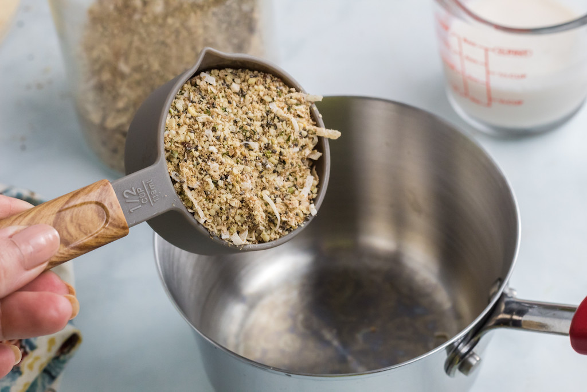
width across the saucepan rim @ x=443, y=345: 14.5 cm
